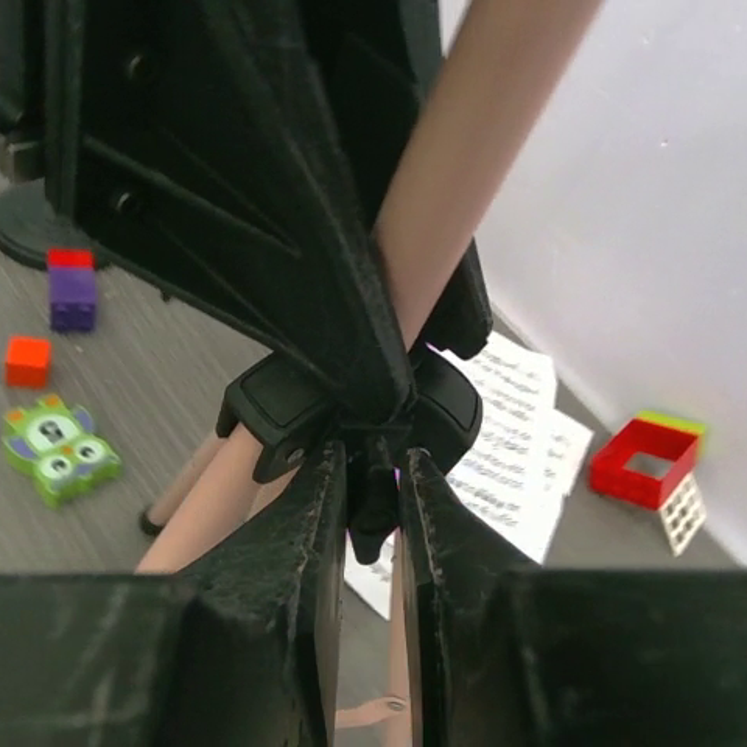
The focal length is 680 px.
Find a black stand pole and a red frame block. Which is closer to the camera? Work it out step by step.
Black stand pole: pixel (24, 224), depth ≈ 54.7 cm
Red frame block: pixel (648, 439), depth ≈ 64.3 cm
Compare the depths: 54.7 < 64.3
Closer to the camera: black stand pole
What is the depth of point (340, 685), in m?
0.413
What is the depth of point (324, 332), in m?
0.133
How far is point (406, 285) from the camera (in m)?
0.131
